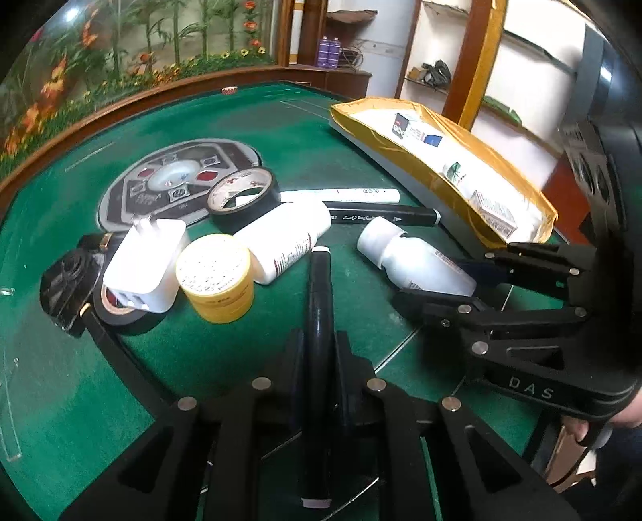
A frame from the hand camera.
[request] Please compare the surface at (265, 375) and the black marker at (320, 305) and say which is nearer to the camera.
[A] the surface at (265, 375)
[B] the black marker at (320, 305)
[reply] [A]
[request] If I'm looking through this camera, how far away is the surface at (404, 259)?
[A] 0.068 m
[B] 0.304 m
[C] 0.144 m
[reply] [C]
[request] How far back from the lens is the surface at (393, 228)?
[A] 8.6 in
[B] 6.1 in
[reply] [B]
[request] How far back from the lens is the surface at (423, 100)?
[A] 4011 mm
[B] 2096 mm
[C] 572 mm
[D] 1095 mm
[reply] [D]
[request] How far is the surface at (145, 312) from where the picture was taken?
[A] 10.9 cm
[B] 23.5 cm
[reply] [A]
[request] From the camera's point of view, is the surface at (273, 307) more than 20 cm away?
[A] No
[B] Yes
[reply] [A]
